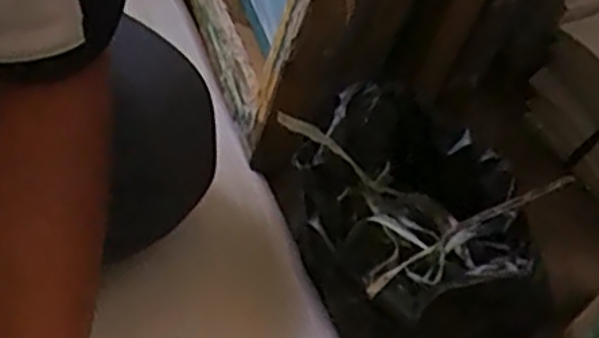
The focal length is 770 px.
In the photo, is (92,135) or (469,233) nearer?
(92,135)

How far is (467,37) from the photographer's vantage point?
622mm

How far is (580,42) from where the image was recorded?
60.5 centimetres

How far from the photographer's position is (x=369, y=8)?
0.538m

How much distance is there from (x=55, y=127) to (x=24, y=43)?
2.04 inches

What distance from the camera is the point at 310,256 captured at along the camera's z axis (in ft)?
1.862

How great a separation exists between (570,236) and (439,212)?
182 millimetres

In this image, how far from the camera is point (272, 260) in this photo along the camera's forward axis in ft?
1.772

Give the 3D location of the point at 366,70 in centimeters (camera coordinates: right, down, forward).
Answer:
(5.2, -7.5, 58.6)

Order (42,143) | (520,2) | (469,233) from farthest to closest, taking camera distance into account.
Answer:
(520,2) → (469,233) → (42,143)

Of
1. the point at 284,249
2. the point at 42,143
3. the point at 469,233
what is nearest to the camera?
the point at 42,143

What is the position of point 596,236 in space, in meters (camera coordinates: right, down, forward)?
(0.248, 0.056, 0.622)

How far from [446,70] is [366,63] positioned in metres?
0.087

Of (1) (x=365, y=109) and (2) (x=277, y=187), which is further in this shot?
(2) (x=277, y=187)

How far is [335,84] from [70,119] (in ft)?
0.746

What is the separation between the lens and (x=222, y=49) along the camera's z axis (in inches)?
25.92

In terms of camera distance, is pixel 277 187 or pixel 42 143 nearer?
pixel 42 143

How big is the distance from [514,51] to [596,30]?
2.65 inches

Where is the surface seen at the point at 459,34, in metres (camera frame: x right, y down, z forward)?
(0.130, -0.109, 0.618)

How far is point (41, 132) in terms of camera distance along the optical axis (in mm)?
401

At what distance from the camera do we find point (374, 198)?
0.498 metres

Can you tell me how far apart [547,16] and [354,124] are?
22.8 cm

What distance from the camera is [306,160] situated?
47.3 centimetres
